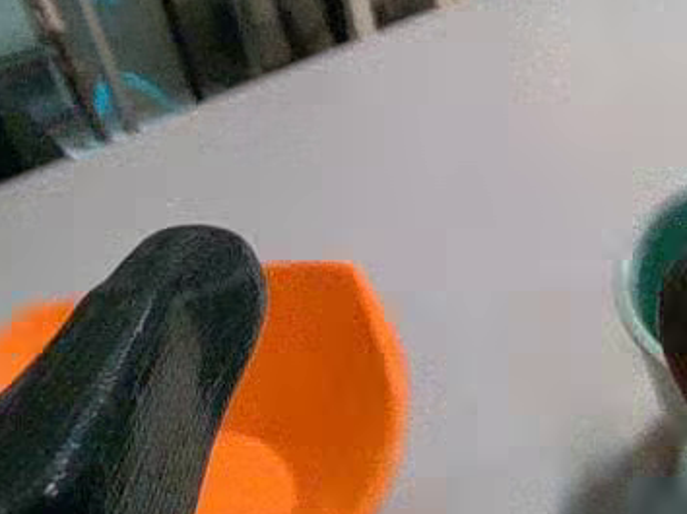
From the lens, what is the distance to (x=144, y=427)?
0.229 feet

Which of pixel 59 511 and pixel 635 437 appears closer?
pixel 59 511

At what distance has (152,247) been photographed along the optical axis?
90 millimetres

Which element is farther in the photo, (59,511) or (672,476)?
(672,476)

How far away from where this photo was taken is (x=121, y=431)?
0.216 ft

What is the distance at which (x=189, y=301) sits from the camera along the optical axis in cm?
8.2

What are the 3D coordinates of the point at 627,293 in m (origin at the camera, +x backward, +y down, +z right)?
(-0.235, 0.011, 0.086)

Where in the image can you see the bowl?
(315, 412)

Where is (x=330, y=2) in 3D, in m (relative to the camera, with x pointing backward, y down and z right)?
(-0.924, -0.304, -0.014)

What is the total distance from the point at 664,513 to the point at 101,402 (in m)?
0.235

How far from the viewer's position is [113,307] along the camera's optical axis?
7.8cm

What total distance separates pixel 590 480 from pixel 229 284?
217mm

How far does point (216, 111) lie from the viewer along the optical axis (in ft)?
2.391

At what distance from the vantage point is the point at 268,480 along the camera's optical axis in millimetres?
301

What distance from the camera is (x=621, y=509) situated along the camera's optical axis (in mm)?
259

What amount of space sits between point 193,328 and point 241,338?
0.62 inches
